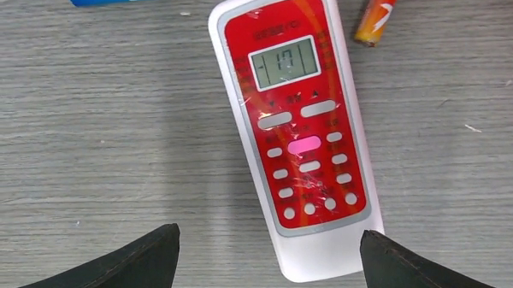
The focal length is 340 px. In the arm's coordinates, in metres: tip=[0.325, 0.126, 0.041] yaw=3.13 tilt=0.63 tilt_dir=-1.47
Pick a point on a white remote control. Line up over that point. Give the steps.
White remote control: pixel (280, 44)
Going straight down, the gripper lands at: (270, 226)
Error right in the image ≈ 0.004 m
Error up in the image ≈ 0.080 m
Image right, in the arm's axes = (cos(yaw), sin(yaw)) = (cos(3.13), sin(3.13)) = (-1.000, 0.012)
Image up, in the arm's axes = (-sin(yaw), cos(yaw)) = (-0.012, -1.000)
Move = error right · image right + error up · image up = 0.004 · (-1.000, 0.012) + 0.080 · (-0.012, -1.000) = (-0.005, -0.080) m
New position = tip + move = (0.325, 0.126) + (-0.005, -0.080) = (0.320, 0.046) m
Length of the move = √((-0.005)² + (-0.080)²) = 0.080 m
Lined up before the move (within 0.02 m)? 0.080 ≥ 0.02, so no
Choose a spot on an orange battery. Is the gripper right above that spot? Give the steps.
Orange battery: pixel (365, 29)
Going straight down, the gripper lands at: (270, 226)
Error right in the image ≈ 0.039 m
Error up in the image ≈ 0.087 m
Image right, in the arm's axes = (cos(yaw), sin(yaw)) = (cos(3.13), sin(3.13)) = (-1.000, 0.012)
Image up, in the arm's axes = (-sin(yaw), cos(yaw)) = (-0.012, -1.000)
Move = error right · image right + error up · image up = 0.039 · (-1.000, 0.012) + 0.087 · (-0.012, -1.000) = (-0.040, -0.087) m
New position = tip + move = (0.325, 0.126) + (-0.040, -0.087) = (0.285, 0.039) m
Length of the move = √((-0.040)² + (-0.087)²) = 0.096 m
Lined up (within 0.02 m)? 0.096 ≥ 0.02, so no
